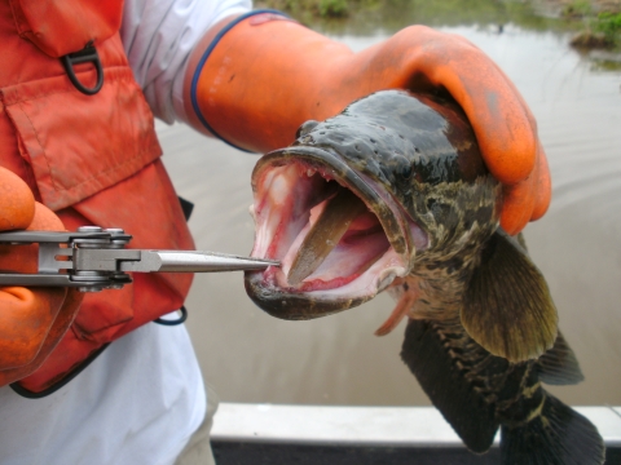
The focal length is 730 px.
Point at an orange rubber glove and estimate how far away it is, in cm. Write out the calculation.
Pixel: (333, 76)
Opposite edges: (190, 58), (534, 131)
Size in the image = √((534 − 190)² + (131 − 58)²) = 352 px
True size ≈ 22.0 cm
Depth = focal length × true size / size in the image = 730 × 22.0 / 352 = 45.6 cm
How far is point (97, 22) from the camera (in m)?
0.394
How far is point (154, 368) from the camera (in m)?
0.441
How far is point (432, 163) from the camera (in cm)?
38.2
